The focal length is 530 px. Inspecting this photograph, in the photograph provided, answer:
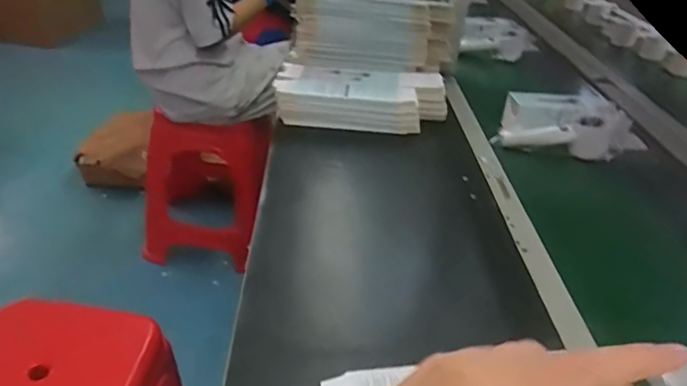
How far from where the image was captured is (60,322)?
0.793 meters

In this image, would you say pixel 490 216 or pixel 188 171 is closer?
pixel 490 216

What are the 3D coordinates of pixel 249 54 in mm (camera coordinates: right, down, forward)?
(-232, -341, 1319)

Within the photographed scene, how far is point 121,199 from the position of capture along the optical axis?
5.473 feet

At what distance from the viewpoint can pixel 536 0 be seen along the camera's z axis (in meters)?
1.969

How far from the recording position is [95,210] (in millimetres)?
1664

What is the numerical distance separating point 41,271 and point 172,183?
0.458 metres

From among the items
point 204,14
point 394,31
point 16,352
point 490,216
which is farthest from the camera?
point 204,14

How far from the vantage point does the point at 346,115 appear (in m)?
0.825

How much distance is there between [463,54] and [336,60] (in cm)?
39.8

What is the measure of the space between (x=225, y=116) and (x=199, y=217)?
20.90 inches

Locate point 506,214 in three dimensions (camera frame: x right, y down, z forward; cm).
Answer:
(20.0, 2.7, 65.7)

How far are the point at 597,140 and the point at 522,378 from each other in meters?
0.674

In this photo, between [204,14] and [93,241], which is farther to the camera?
[93,241]

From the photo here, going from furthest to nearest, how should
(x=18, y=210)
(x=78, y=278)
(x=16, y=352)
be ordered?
1. (x=18, y=210)
2. (x=78, y=278)
3. (x=16, y=352)

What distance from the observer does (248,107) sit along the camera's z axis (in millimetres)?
1342

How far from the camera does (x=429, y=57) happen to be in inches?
36.03

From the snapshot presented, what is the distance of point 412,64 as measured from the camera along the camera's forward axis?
35.26 inches

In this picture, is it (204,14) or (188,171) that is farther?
(188,171)

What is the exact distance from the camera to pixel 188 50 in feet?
4.014

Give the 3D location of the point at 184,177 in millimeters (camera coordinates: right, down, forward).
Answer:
(-512, -51, 1722)

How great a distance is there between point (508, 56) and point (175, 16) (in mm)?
750

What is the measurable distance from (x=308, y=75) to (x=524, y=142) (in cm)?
35.2
